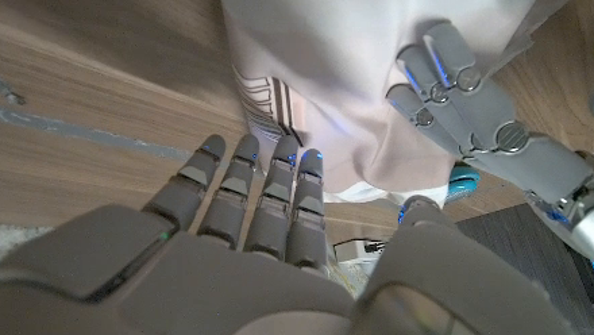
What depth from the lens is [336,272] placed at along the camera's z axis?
30.38 inches

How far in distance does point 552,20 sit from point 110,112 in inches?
11.95

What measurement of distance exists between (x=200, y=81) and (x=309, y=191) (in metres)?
0.12

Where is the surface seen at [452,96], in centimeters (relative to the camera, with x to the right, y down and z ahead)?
(7.4, -3.1, 14.6)

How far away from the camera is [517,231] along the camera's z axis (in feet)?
5.49

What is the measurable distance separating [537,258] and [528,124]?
1693 millimetres

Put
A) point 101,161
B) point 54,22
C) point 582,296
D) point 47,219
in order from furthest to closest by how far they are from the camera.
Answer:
1. point 582,296
2. point 47,219
3. point 101,161
4. point 54,22

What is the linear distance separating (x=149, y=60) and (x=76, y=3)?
0.136ft

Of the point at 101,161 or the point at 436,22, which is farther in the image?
the point at 101,161

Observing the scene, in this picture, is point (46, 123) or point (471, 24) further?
point (46, 123)

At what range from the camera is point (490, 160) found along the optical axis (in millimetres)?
153

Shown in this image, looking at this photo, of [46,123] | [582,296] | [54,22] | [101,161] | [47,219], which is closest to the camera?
[54,22]

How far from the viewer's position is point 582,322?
1425mm

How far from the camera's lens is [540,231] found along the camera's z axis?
1620 millimetres

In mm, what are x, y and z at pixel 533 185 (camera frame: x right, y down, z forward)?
(114, 8, 147)

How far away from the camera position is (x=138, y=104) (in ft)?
0.70

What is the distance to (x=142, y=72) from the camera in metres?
0.19

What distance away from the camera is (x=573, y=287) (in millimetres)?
1482

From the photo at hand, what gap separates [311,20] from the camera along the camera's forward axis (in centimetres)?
12.4

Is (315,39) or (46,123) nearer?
(315,39)

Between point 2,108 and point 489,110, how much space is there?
0.29 meters

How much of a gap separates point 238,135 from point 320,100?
12.0cm

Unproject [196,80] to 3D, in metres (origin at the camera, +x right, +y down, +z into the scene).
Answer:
(-0.067, -0.053, 0.201)
